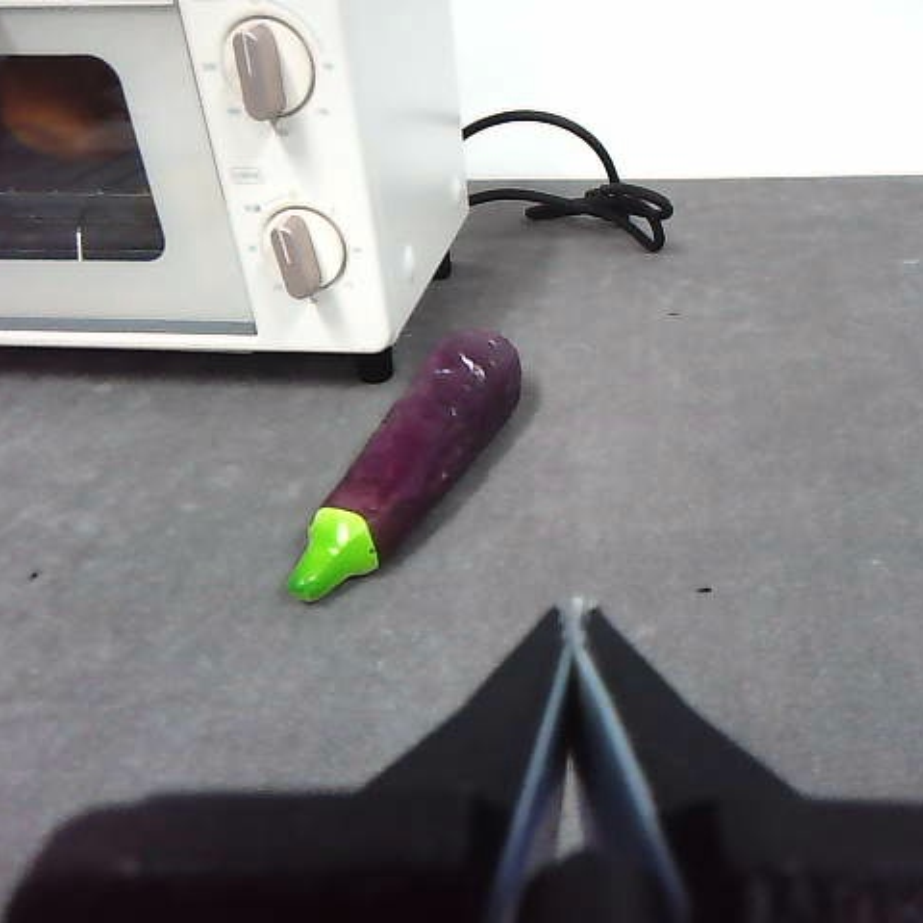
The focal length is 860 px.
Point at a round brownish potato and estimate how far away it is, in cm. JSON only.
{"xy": [62, 104], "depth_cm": 36.3}
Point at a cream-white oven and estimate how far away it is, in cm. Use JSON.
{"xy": [187, 174], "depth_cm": 37.3}
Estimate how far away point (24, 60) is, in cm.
35.3
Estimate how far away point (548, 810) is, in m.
0.10
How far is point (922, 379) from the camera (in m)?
0.45
